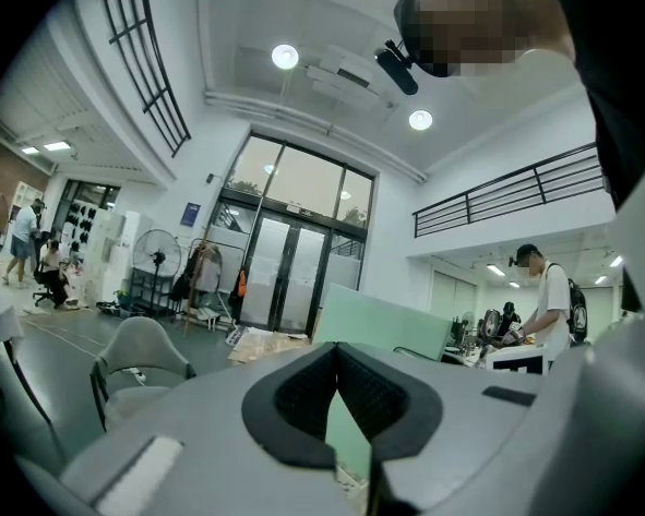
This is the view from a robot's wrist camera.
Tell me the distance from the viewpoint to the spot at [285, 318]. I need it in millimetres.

3096

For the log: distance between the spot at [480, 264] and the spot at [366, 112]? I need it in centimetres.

466.6

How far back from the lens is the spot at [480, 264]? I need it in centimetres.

300.6

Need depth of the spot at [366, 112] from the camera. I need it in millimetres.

3231

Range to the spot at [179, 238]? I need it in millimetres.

2439

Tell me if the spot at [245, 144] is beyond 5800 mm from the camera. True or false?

false

